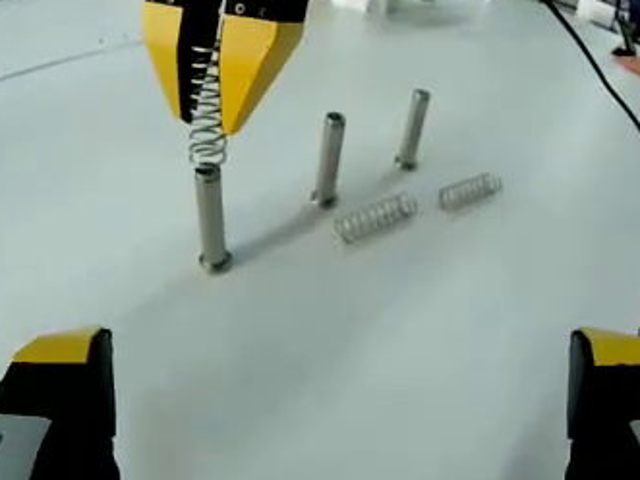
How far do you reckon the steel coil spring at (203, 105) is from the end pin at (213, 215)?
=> Approximately 5.1 centimetres.
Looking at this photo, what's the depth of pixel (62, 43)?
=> Approximately 42.4 centimetres.
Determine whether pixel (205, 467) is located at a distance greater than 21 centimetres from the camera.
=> No.
